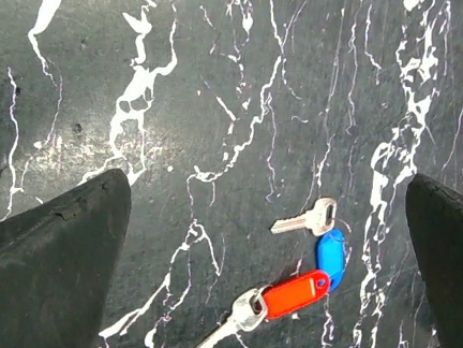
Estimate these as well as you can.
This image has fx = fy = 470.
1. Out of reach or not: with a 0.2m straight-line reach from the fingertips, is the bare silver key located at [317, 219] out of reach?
no
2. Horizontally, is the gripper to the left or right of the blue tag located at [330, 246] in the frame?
left
